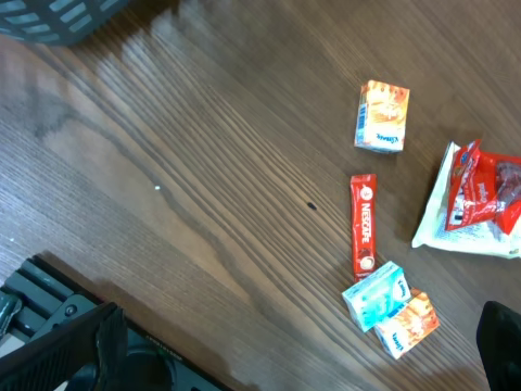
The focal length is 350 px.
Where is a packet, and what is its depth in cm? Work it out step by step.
Position in the image: (382, 112)
Endpoints: (378, 151), (386, 83)
Size in pixels = sqrt((386 - 378)^2 + (151 - 83)^2) = 68 px
Actual size ≈ 7.8 cm
Distance = focal length * actual size / size in pixels = 350 * 7.8 / 68 = 40.1 cm
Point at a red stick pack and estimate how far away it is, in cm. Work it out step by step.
Position in the image: (363, 183)
Endpoints: (363, 175), (363, 278)
Size in pixels = 278 - 175 = 103 px
Actual size ≈ 12.3 cm
Distance = focal length * actual size / size in pixels = 350 * 12.3 / 103 = 41.8 cm
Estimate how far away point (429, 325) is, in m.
0.428
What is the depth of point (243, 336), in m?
0.391
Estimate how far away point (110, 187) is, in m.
0.346
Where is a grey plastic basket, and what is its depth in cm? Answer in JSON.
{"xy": [52, 22], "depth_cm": 26.5}
